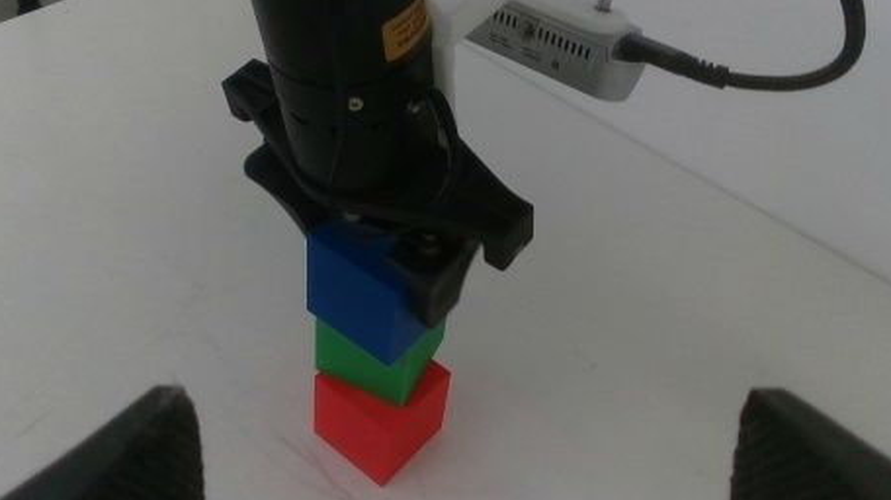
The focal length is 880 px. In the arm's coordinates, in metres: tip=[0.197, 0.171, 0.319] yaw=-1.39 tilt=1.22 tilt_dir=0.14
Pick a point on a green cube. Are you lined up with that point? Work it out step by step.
Green cube: pixel (389, 379)
Where the gripper would land if lowered straight down: below the picture
Error right in the picture: about 0.003 m
Error up in the picture: about 0.198 m
Picture right, in the arm's axes = (cos(yaw), sin(yaw)) = (cos(-1.39), sin(-1.39)) = (0.180, -0.984)
Picture up, in the arm's axes = (-sin(yaw), cos(yaw)) = (0.984, 0.180)
Move = error right * picture right + error up * picture up = 0.003 * (0.180, -0.984) + 0.198 * (0.984, 0.180) = (0.195, 0.033) m
Target = tip + move = (0.197, 0.171) + (0.195, 0.033) = (0.392, 0.204) m
Length of the move = sqrt(0.195^2 + 0.033^2) = 0.198 m
Lined up (within 0.02 m)? 0.198 >= 0.02, so no
